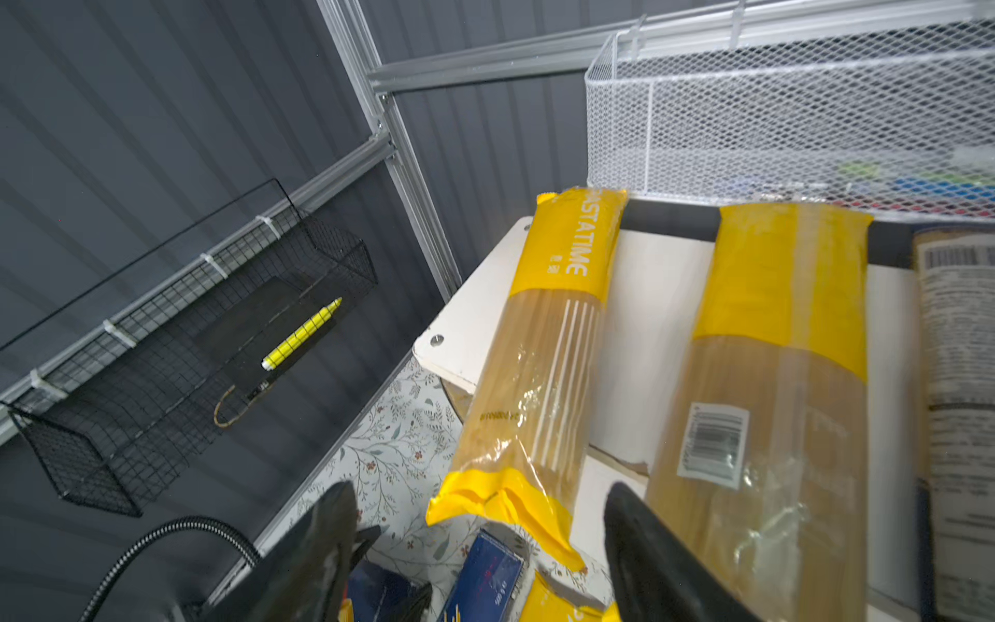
**How far apart sideways are the gripper tips and the spaghetti bag at (758, 478), and in what direction?**
Right 11.6 cm

**How far do the arm's fingertips sit from the blue Barilla spaghetti box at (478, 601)?**
43.8 cm

**Along the tool's pointing axis, how far past the tip is the spaghetti bag at (758, 478)?**
3.5 cm

